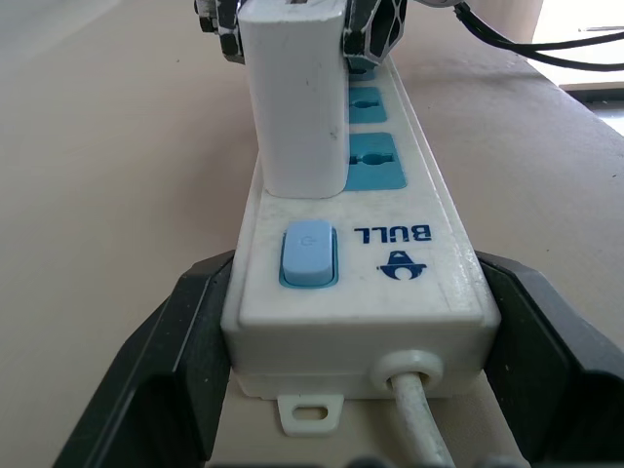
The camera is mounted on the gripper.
what is distance between point (208,348) and the blue switch at (307,256) 2.9 centimeters
Which is the closer of the two, point (76,43) or the blue switch at (307,256)? The blue switch at (307,256) is in front.
Depth of the power strip at (361,273) from the viewer? The camera is 8.8 centimeters from the power strip at (361,273).
I want to know how far point (530,48) is from the camera. Looks like 26.8 centimeters.
How far away does point (151,144) sit from the point where this was shot? Point (151,144) sits about 21.4 centimeters away.
